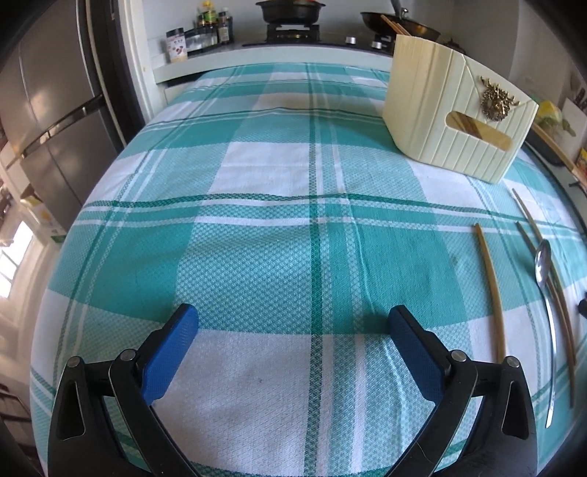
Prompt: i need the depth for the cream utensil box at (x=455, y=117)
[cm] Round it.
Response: 15 cm

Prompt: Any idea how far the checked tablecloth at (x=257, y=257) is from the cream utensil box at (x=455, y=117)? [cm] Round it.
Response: 22 cm

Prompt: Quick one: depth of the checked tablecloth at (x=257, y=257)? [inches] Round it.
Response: 5 in

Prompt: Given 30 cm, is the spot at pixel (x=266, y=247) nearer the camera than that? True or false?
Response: true

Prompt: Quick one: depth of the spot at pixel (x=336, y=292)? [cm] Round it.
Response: 12 cm

